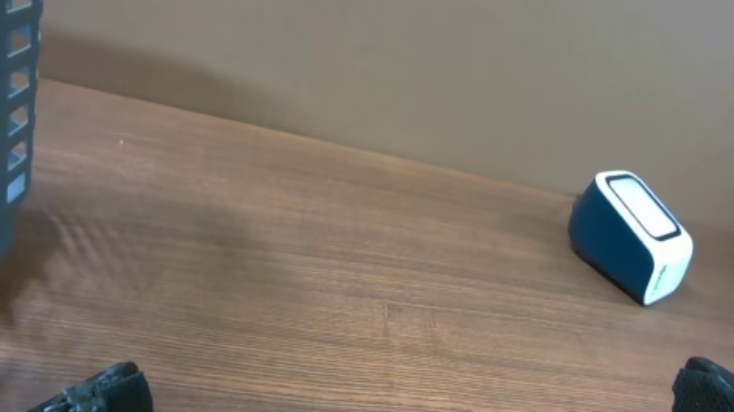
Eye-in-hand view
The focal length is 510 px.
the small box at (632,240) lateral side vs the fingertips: right
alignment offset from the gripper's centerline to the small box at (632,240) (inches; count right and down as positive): 8, 7
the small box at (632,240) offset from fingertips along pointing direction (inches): 14
